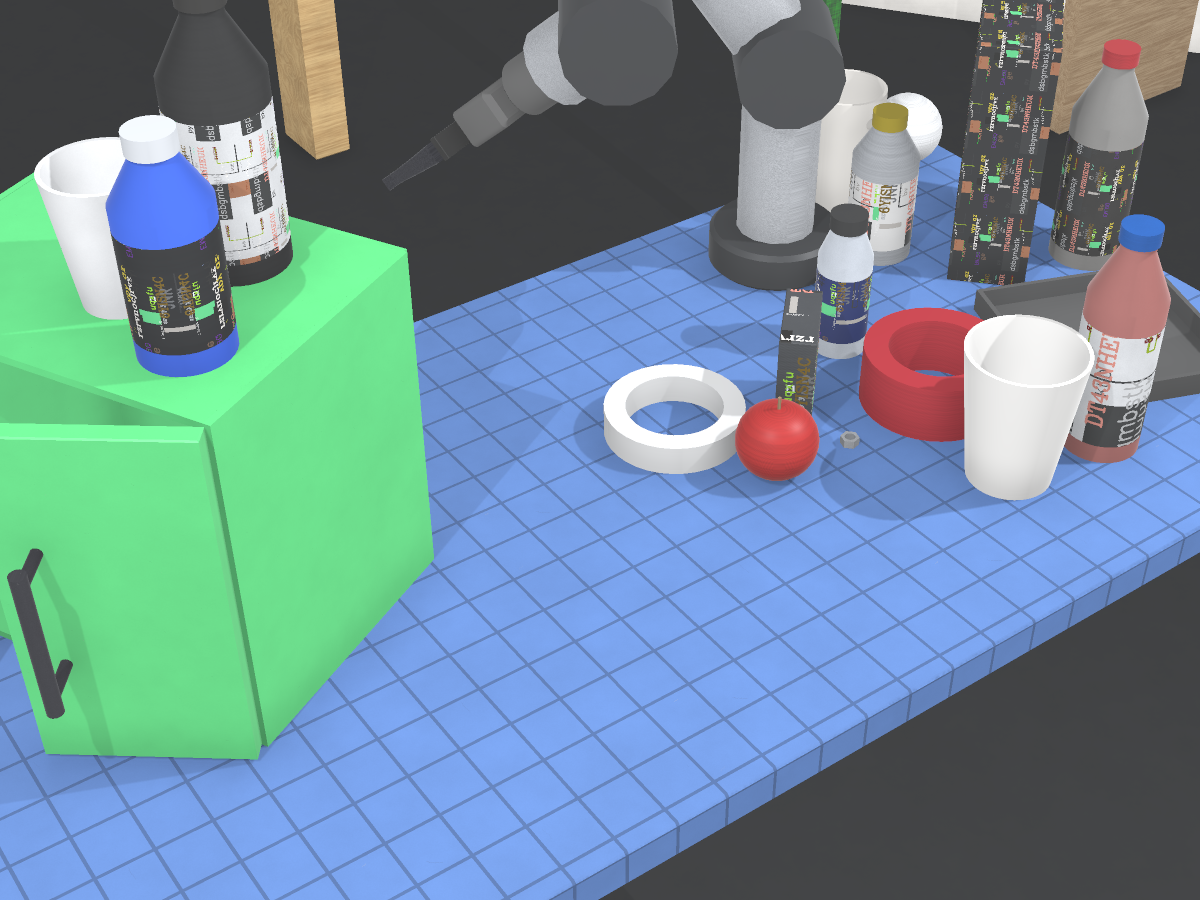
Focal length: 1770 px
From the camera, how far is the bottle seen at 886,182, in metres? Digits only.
1.51
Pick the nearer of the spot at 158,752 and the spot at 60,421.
spot at 158,752
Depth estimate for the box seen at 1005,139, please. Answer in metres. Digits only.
1.45
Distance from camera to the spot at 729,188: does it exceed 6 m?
No.
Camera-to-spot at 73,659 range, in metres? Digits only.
1.06
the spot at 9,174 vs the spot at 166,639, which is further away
spot at 9,174
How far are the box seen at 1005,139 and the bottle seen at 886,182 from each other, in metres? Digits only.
0.11
